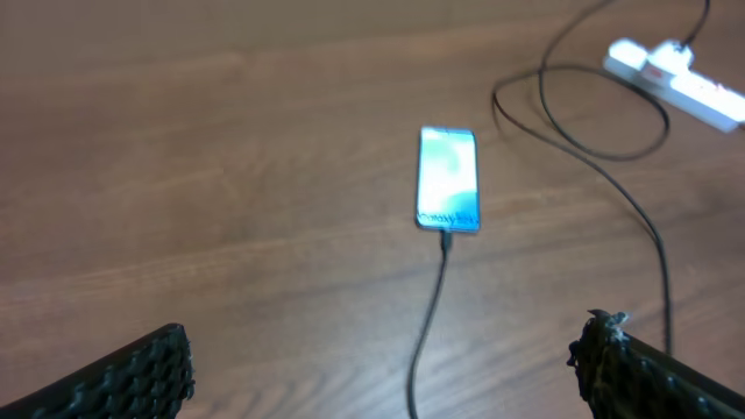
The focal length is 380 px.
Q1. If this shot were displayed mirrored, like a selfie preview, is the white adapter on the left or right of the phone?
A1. Left.

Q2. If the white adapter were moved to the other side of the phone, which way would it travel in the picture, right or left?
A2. Left.

